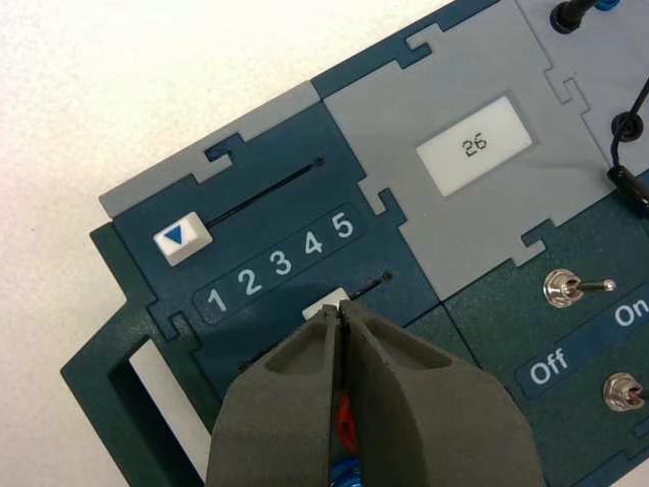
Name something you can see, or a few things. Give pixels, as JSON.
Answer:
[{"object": "small white squarish bottom slider", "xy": [323, 301]}]

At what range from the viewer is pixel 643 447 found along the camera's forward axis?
0.20 meters

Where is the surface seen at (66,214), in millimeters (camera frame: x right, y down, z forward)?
(-153, -17, 254)

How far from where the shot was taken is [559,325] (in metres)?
0.20

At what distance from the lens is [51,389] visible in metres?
0.25

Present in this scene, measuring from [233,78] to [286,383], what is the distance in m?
0.23

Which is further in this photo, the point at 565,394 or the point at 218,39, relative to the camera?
the point at 218,39

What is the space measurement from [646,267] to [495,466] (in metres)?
0.18

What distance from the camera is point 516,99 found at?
0.647 feet

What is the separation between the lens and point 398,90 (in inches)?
7.49

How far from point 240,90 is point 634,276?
0.23 metres

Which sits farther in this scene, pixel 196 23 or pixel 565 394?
pixel 196 23

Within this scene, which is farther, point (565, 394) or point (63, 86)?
point (63, 86)

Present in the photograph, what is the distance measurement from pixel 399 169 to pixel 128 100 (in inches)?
6.90

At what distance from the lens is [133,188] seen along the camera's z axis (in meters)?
0.17

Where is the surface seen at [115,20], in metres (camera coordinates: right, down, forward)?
(-0.127, -0.135, 0.261)

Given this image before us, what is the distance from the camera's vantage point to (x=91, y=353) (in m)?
0.17

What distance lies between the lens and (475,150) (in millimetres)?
194
